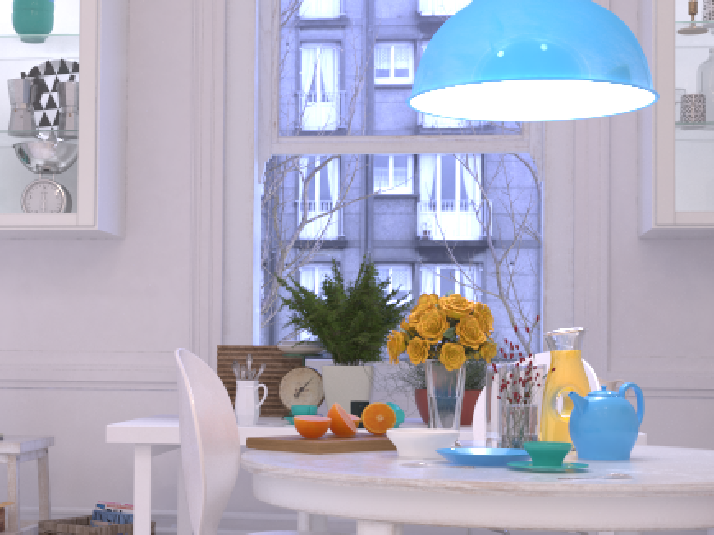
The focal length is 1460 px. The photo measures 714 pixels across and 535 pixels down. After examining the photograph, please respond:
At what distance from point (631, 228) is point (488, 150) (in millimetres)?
581

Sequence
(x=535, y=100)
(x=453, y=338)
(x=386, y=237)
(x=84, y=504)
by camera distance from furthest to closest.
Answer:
(x=386, y=237) > (x=84, y=504) > (x=535, y=100) > (x=453, y=338)

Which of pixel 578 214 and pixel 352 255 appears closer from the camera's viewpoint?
pixel 578 214

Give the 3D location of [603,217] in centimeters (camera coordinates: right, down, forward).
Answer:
(84, -17, 506)

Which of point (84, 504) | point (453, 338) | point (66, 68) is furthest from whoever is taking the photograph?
point (84, 504)

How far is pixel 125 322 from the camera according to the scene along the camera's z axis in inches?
204

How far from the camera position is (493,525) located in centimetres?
241

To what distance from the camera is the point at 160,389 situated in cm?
515

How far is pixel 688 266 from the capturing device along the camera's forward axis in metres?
5.04

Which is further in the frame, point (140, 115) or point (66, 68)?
point (140, 115)

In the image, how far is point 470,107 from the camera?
3603 millimetres

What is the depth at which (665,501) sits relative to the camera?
2426 mm

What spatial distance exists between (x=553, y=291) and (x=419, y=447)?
2302 mm

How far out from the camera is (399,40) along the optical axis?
5.31 m

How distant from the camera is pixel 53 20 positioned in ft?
15.9

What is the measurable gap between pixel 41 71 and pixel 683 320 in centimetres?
233

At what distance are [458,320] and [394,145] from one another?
2212 mm

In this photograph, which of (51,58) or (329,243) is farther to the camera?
(329,243)

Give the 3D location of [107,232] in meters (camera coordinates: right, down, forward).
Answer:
(-0.85, -0.12, 4.94)

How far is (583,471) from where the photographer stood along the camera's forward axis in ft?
8.60

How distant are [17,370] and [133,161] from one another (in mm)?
860

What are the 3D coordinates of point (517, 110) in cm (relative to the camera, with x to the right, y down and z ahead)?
(39, -39, 363)

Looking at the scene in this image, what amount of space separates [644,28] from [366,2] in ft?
3.33
